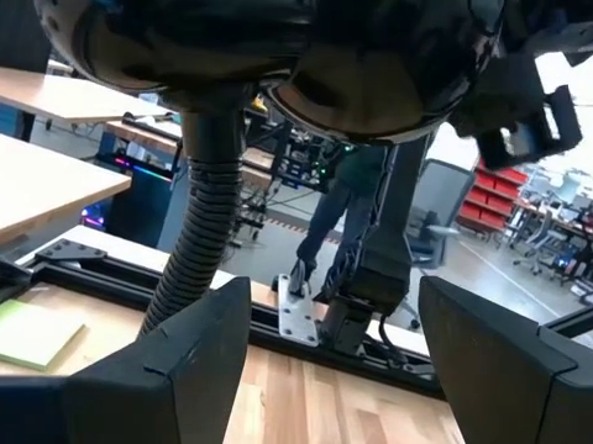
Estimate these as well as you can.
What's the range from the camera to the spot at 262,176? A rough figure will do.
187 cm

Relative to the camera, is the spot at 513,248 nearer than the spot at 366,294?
no

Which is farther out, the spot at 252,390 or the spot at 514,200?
the spot at 514,200

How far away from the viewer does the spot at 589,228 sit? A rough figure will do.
437 cm

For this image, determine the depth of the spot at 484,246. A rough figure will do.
492 cm

